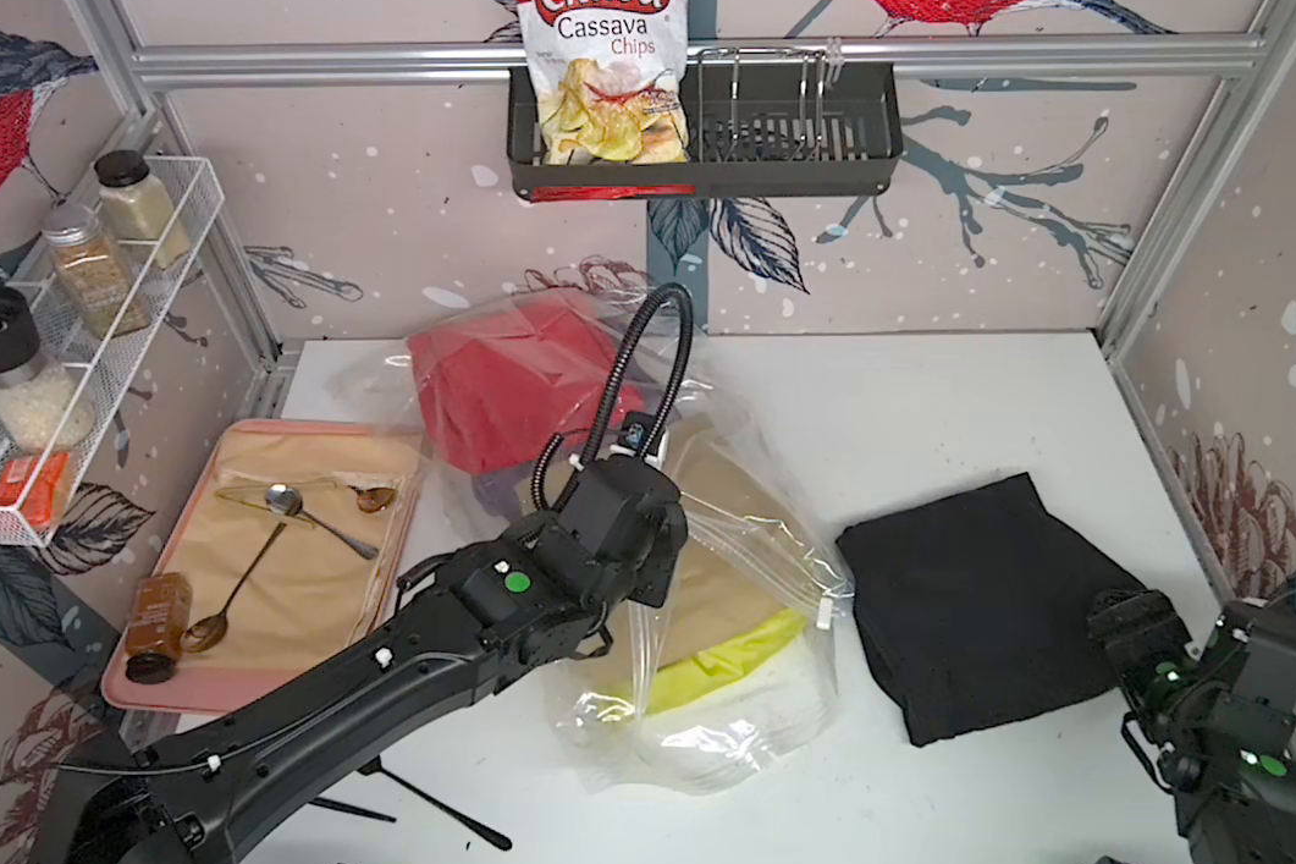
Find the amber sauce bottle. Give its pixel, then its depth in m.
(161, 605), 0.932 m
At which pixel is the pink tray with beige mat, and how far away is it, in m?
(291, 539), 1.027 m
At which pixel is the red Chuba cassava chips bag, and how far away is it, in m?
(604, 0), 0.834 m
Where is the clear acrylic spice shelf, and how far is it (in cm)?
(9, 474), 68.6 cm
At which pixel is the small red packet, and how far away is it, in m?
(29, 490), 0.641 m
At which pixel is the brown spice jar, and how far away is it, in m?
(105, 292), 0.770 m
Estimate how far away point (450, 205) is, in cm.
113.3
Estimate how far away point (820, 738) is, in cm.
88.3
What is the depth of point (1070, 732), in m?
0.87
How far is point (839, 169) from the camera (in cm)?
94.1
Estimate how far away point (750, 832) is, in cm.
83.8
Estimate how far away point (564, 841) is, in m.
0.82
